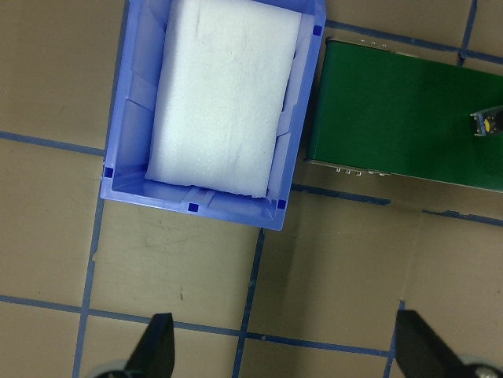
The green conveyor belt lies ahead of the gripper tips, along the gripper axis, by 32 cm.
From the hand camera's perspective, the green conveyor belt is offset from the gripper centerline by 12 cm up.
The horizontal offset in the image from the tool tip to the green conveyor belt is 16 cm to the right.
